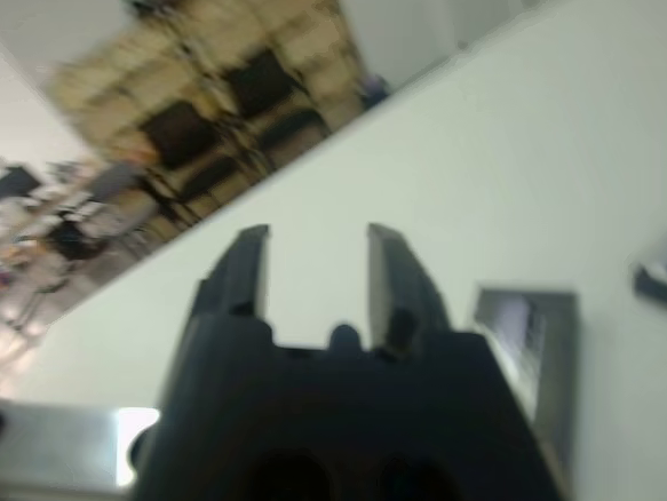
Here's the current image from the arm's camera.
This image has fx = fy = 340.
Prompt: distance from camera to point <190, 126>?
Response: 225.5 cm

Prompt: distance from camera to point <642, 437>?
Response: 15.6 cm

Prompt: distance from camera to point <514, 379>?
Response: 17.9 cm

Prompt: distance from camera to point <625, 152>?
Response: 31.1 cm

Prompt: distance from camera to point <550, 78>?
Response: 50.2 cm

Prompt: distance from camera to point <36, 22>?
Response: 199.2 cm

